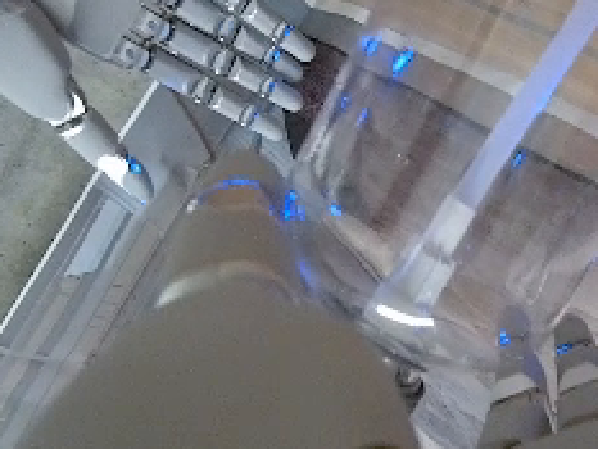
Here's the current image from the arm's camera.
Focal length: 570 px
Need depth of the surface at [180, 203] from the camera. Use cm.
93.1 cm
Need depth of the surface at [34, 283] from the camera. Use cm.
91.2 cm
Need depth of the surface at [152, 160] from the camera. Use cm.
90.0 cm
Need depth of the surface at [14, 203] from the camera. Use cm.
96.7 cm
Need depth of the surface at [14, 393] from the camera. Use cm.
96.6 cm
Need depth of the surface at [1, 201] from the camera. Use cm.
95.7 cm
